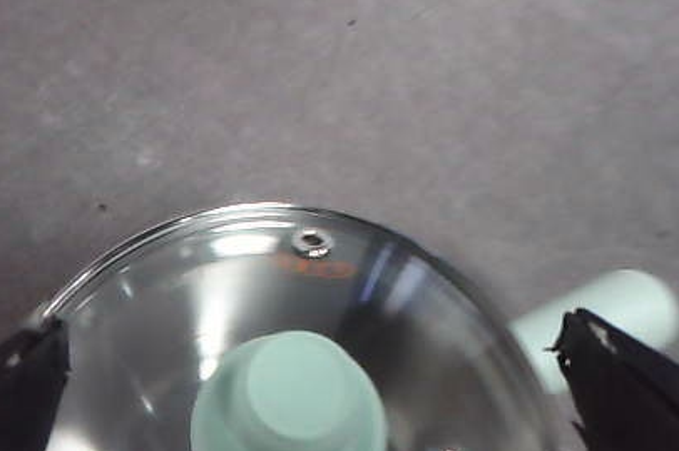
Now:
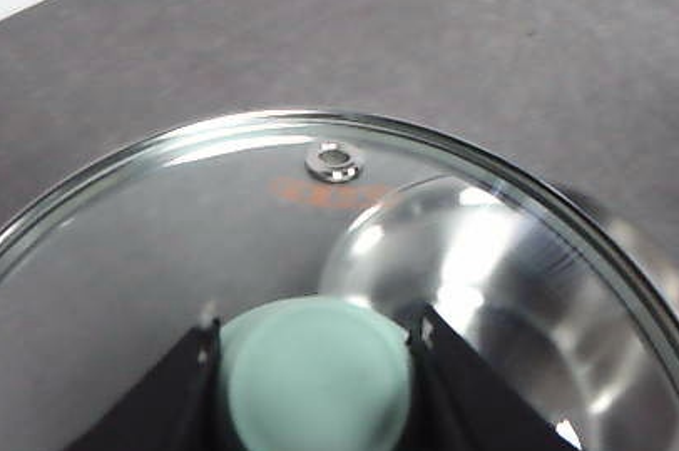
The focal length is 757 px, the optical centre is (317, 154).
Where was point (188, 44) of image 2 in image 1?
out of view
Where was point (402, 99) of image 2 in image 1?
[199, 103]
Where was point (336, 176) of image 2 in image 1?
moved
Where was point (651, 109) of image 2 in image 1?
[483, 105]
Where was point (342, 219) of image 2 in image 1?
moved
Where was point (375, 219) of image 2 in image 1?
moved
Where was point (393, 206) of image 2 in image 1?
moved
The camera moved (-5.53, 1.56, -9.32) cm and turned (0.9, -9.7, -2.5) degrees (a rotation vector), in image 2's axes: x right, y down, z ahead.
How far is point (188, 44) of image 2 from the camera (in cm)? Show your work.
Match in image 1: out of view, so can't triangulate
Estimated depth ≈ 60.5 cm
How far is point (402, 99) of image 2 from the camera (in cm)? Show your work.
Match in image 1: (199, 103)
Lens distortion: small
Without the rotation = (199, 103) rotated by (-0.9, 9.7, 2.5) degrees = (330, 113)
Shift in x = 330 - 402 = -72 px
Pixels from centre = 330 - 317 = 13 px
Depth = (focal length × move right - pixels from centre × move ahead) / shift = (757 × (-5.53) - 13 × (-9.32)) / (-72) = (-4186.21 - (-121.16)) / (-72) = -4065.05 / (-72) = 56.5 cm
